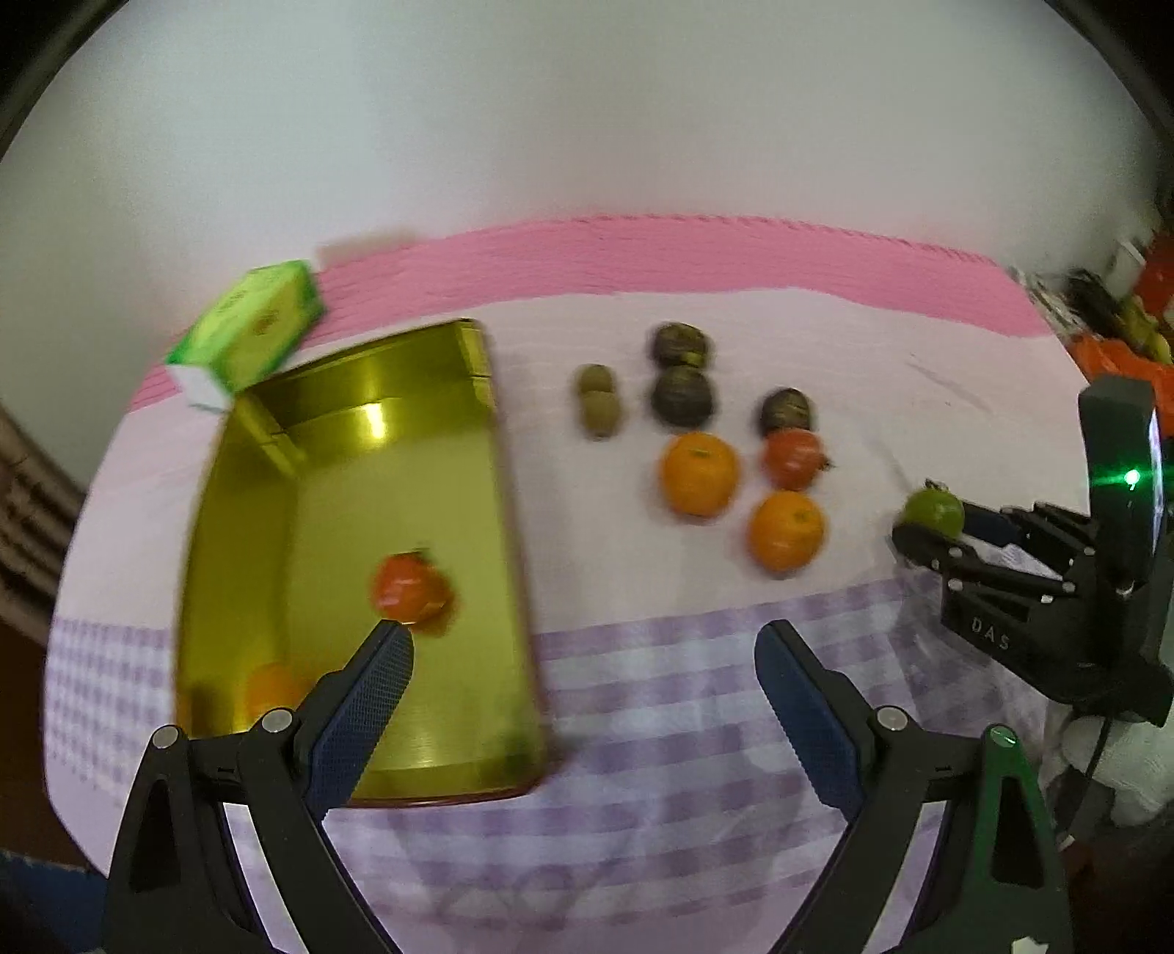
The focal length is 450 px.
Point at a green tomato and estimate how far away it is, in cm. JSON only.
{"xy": [935, 508], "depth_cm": 18.0}
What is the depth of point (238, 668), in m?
0.175
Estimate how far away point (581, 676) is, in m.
0.180
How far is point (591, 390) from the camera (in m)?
0.244
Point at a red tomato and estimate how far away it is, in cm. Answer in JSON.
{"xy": [792, 459], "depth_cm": 20.7}
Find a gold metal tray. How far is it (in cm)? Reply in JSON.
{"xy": [365, 455], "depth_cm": 24.7}
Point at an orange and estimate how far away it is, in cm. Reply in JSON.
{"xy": [698, 465], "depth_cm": 19.8}
